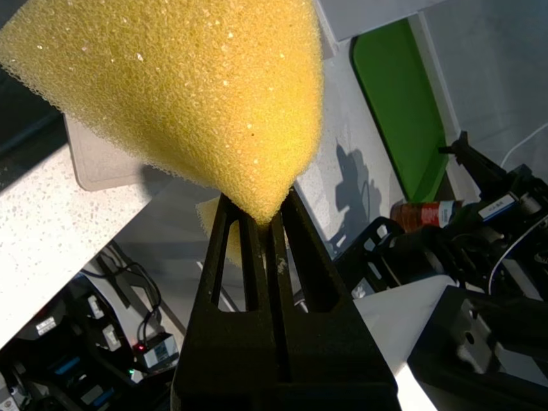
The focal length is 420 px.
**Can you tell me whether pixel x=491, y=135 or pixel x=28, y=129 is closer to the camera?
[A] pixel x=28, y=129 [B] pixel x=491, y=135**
A

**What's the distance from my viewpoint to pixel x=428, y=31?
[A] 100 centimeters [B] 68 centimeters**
A

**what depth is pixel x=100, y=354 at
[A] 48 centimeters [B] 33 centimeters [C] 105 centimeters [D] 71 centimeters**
C

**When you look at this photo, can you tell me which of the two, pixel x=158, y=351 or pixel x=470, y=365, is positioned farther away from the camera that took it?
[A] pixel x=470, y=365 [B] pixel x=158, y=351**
B

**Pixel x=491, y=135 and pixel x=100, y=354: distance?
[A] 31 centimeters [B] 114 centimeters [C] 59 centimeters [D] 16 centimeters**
B

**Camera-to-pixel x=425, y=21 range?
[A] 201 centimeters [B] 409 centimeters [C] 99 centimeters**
C

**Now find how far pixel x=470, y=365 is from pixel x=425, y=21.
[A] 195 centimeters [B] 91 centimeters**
B

